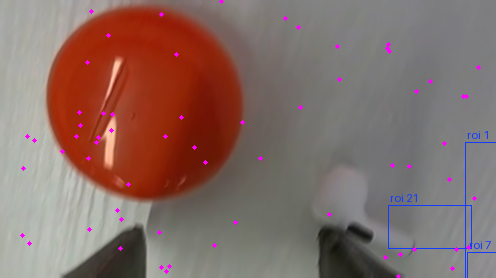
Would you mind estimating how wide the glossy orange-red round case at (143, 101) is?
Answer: roughly 4.9 centimetres
